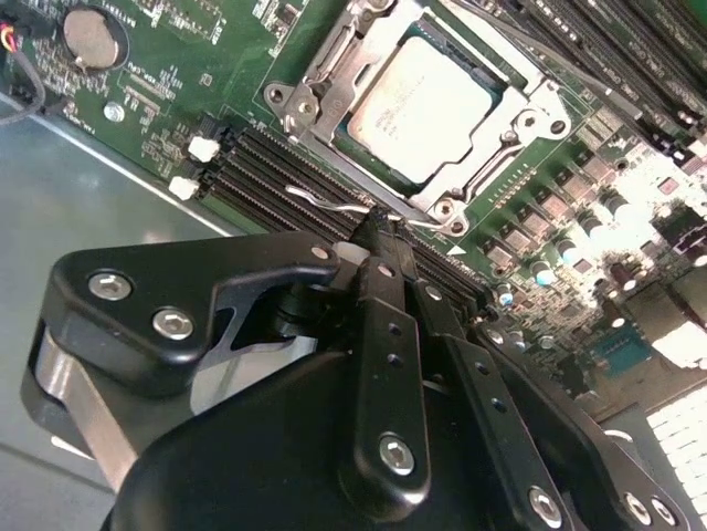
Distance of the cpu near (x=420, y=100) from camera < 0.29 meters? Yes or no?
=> Yes
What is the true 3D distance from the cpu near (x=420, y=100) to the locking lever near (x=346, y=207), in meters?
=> 0.06
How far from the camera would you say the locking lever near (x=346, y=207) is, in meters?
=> 0.19
